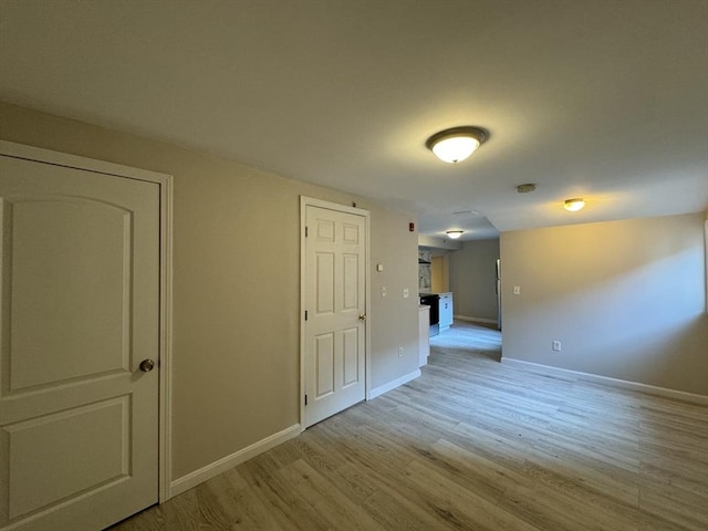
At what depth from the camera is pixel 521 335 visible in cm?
442

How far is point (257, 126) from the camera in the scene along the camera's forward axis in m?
1.67

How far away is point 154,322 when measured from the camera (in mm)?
1800

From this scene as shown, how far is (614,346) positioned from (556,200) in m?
2.10

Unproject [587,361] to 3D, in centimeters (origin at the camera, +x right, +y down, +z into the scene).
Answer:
(317, 129, 387)

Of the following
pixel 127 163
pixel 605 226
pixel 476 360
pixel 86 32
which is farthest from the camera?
pixel 476 360

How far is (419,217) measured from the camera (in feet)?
14.3

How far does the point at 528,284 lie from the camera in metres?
4.38

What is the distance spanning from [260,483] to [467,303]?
24.8 ft

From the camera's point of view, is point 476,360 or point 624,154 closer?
point 624,154

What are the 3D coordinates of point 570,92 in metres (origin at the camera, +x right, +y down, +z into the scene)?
(1.02, -0.82, 1.35)

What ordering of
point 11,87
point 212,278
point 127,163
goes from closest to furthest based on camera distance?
point 11,87 → point 127,163 → point 212,278

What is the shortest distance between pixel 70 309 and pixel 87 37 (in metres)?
1.30

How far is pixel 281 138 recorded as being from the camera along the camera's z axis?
1.82m

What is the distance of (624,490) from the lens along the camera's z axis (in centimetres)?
192

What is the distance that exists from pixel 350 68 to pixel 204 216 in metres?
1.43

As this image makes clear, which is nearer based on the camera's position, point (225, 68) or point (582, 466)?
point (225, 68)

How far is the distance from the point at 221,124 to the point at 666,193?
13.6 feet

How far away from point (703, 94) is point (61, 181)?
3218 mm

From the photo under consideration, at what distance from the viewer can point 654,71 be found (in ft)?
3.92

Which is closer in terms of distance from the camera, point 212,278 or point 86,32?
point 86,32

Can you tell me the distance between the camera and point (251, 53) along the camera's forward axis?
43.9 inches

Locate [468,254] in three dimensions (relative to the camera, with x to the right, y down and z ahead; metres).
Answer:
(3.36, -0.31, 8.40)
